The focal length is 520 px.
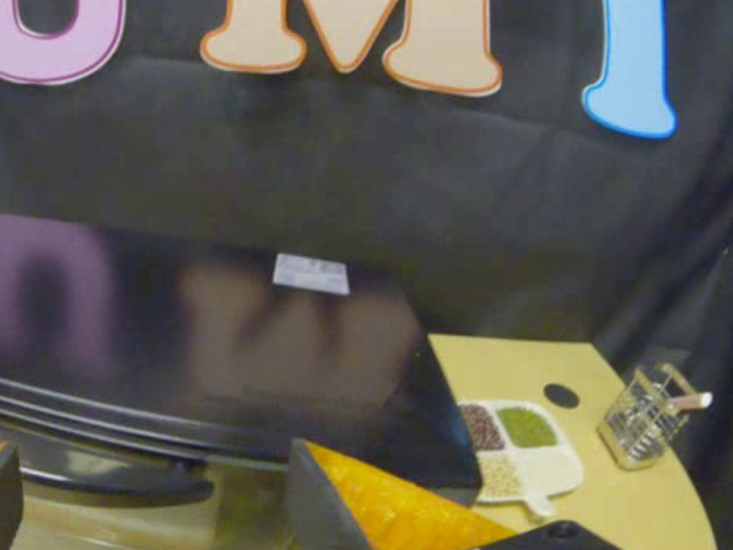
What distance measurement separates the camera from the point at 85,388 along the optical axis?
0.170 m

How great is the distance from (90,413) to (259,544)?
0.102 meters

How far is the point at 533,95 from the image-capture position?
592mm

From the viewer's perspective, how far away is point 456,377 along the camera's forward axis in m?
0.579

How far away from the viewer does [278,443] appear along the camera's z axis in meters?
0.176

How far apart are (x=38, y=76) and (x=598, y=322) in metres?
0.900

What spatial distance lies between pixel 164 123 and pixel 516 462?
58.0 centimetres

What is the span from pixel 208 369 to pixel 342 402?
0.059 meters

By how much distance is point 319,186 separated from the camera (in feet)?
2.062

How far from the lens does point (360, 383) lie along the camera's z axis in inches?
8.89

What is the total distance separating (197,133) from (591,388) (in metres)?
0.618

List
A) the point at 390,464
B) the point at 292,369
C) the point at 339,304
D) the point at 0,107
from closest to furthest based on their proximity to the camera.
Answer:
the point at 390,464 → the point at 292,369 → the point at 339,304 → the point at 0,107

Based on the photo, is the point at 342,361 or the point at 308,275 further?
the point at 308,275

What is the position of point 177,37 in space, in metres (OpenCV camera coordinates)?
(-0.201, -0.325, 0.521)

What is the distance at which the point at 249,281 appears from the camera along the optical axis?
29.5 centimetres

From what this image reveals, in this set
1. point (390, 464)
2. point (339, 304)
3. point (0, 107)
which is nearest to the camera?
point (390, 464)

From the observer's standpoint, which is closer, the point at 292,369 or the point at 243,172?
the point at 292,369

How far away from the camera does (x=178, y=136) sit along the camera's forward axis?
58.2cm

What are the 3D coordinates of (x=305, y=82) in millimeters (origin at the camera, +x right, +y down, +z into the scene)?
(-58, -254, 564)

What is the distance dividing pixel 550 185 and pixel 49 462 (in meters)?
0.649

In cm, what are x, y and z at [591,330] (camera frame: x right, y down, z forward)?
(36.9, 9.8, 76.4)

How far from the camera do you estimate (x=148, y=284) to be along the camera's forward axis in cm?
26.3

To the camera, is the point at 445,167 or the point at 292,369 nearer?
the point at 292,369
